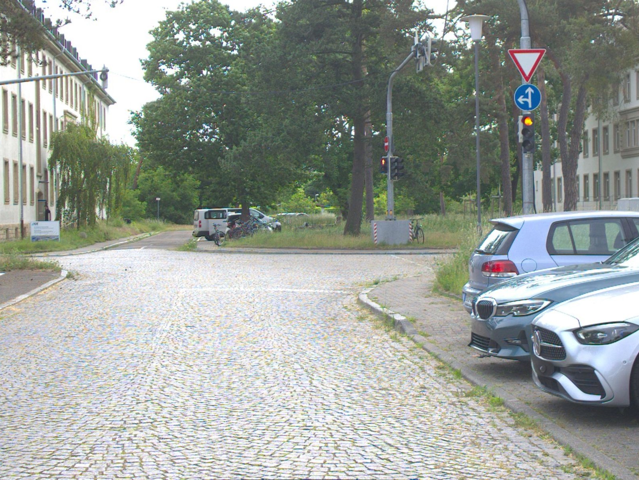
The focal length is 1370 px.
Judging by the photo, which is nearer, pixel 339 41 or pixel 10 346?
pixel 10 346

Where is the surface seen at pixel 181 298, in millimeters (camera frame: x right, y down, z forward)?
(-2483, 1045, 24539)

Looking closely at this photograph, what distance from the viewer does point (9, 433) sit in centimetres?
960

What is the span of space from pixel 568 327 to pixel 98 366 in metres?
5.49

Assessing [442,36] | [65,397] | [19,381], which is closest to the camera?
[65,397]

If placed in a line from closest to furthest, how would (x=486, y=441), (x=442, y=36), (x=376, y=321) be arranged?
(x=486, y=441) < (x=376, y=321) < (x=442, y=36)

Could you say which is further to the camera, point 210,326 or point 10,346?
point 210,326

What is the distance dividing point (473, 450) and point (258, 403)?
7.79 ft

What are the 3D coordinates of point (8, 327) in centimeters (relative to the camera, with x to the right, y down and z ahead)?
(-440, 123, 1927)

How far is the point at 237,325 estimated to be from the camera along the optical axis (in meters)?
18.4

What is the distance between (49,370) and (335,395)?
3429 mm

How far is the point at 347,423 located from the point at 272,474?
2080 mm

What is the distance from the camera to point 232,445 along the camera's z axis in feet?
29.2

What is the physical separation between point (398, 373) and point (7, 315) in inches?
426

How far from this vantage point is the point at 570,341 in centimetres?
1001

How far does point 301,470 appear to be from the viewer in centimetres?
807

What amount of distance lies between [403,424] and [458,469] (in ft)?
5.63

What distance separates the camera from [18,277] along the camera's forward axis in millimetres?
32175

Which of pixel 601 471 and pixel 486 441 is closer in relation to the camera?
pixel 601 471

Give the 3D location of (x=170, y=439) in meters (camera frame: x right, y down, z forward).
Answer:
(-1.00, 1.33, 9.21)

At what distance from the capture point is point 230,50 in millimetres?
72556

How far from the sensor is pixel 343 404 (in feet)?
36.2

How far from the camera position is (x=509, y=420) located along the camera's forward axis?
1049 cm
